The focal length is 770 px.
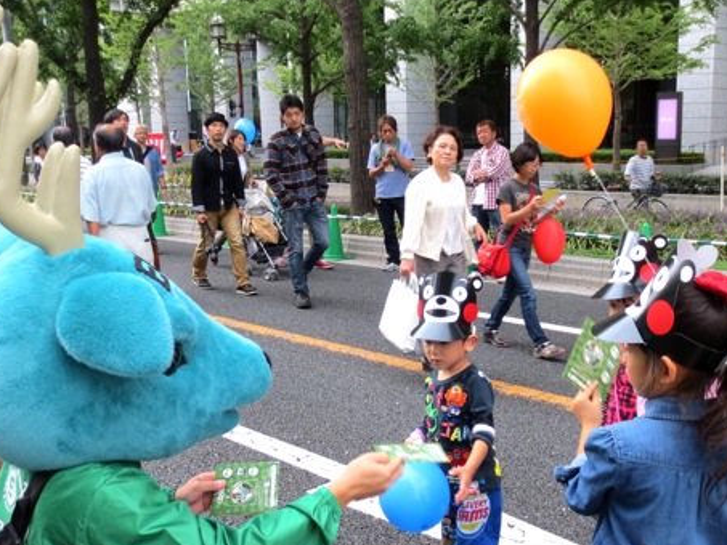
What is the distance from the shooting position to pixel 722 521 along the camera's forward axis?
1.84 m

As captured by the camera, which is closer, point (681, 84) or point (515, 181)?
point (515, 181)

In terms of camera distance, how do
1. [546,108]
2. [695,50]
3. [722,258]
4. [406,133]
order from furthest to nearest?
[406,133] > [695,50] > [722,258] > [546,108]

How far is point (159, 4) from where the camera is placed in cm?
1722

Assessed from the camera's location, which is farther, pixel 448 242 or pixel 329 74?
pixel 329 74

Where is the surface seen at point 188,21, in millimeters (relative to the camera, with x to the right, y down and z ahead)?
(-6811, -9795, 30486)

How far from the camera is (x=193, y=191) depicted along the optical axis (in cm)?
932

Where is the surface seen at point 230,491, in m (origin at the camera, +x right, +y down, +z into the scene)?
(-0.31, 0.52, 1.84)

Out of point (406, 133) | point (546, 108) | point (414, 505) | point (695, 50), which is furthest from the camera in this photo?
point (406, 133)

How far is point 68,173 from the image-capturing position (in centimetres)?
155

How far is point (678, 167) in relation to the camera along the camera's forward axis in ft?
74.3

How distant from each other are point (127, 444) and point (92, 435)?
8 cm

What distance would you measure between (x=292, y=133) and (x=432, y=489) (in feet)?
23.4

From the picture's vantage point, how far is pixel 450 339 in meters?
2.88

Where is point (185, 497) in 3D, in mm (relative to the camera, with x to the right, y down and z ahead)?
(-436, 553, 1908)

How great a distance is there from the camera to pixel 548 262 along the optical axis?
5.76 meters

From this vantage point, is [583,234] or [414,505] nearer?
[414,505]

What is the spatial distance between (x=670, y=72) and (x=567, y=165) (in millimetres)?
4615

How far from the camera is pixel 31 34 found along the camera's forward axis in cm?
1791

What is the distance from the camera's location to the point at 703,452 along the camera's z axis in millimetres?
1787

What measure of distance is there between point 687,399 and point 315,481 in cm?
276

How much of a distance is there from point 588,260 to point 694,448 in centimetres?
781

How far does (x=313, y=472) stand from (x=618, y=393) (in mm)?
1908
